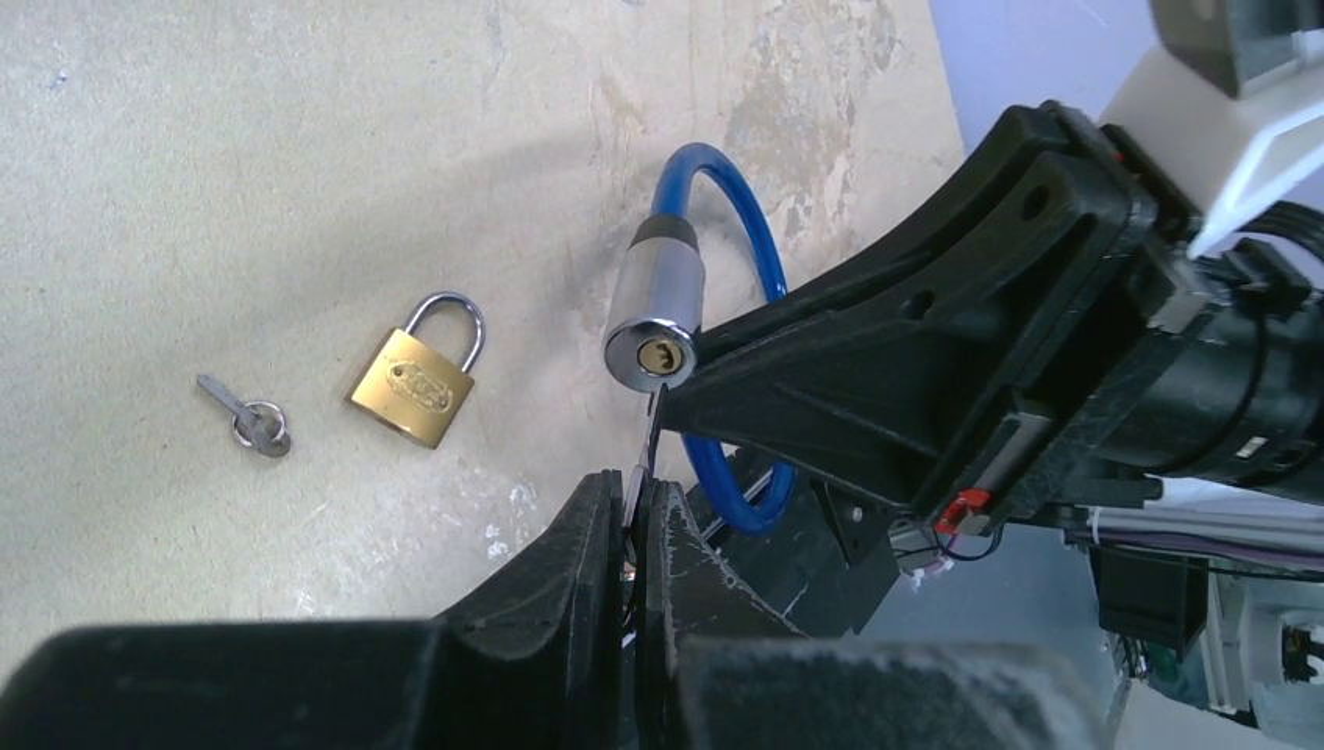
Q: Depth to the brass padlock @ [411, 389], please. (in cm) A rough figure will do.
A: The depth is 24 cm.
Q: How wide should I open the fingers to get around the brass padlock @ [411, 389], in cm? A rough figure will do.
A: Around 3 cm across.
